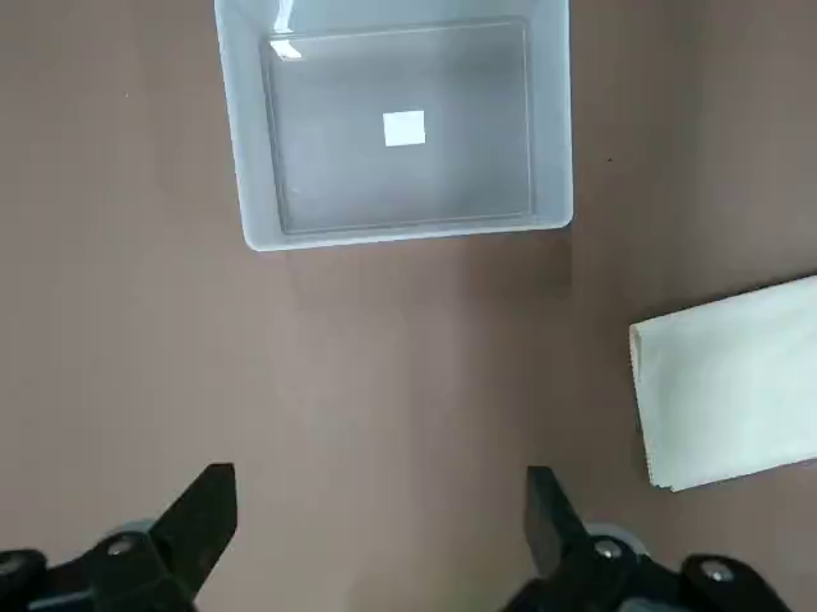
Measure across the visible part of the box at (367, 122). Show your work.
Actual span ≈ 32.7 cm
Edges: (230, 125), (569, 118)
Span in the image = √((569 − 230)² + (125 − 118)²) = 339 px
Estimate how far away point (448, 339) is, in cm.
60.6
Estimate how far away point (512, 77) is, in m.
0.557
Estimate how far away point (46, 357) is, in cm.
60.5
